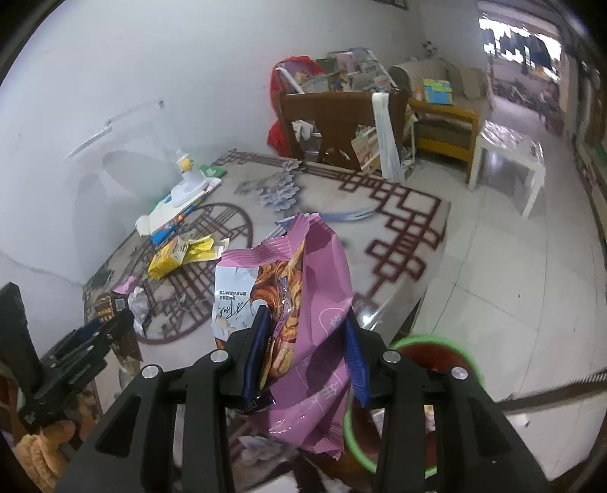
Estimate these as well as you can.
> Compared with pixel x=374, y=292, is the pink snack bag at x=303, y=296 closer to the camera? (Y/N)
Y.
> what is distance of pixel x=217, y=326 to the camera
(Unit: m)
0.130 metres.
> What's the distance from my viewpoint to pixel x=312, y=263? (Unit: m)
0.119 metres.
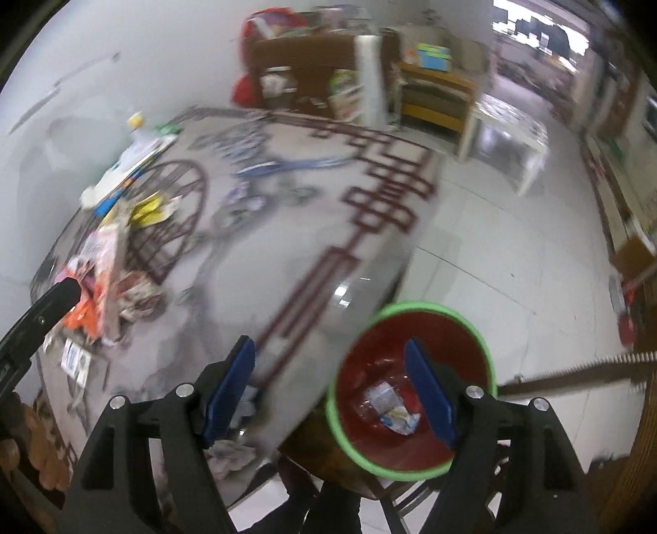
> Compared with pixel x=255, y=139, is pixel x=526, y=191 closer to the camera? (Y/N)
N.
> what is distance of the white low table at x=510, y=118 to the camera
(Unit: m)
1.077 metres.
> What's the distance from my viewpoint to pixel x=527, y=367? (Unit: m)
0.838 metres.
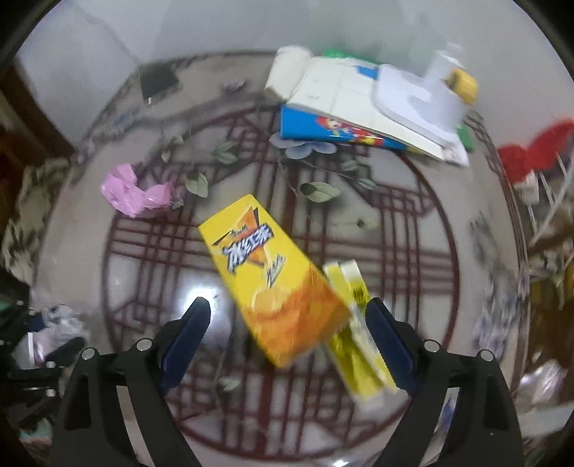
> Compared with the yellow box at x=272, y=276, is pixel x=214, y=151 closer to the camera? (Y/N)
N.
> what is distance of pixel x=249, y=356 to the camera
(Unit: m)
0.179 metres.
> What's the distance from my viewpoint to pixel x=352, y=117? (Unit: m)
0.238 metres.
